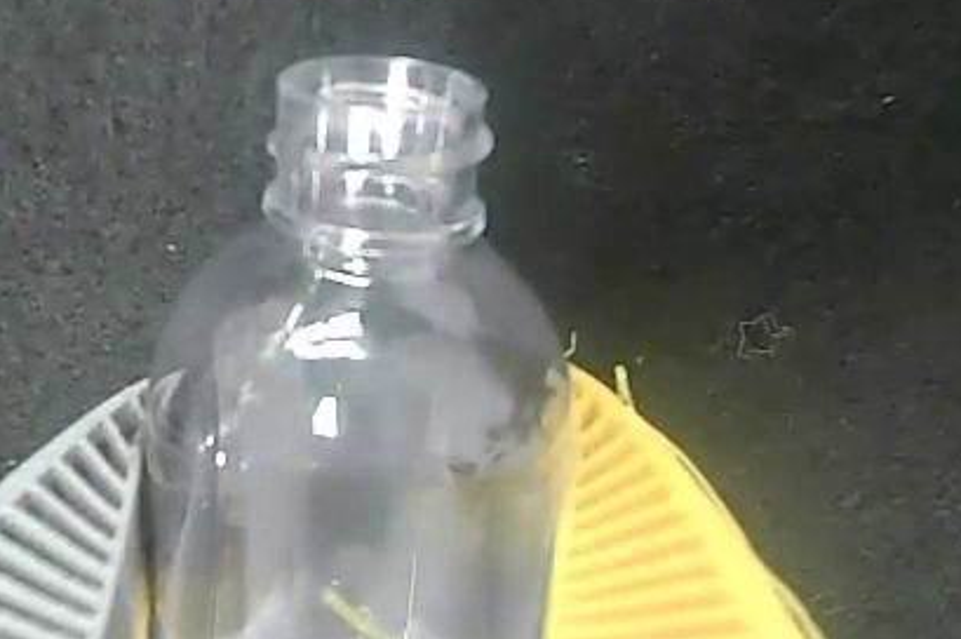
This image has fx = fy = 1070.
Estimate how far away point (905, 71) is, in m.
0.125
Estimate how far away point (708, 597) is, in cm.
9.4
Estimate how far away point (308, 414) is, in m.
0.101
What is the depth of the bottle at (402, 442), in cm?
10.9
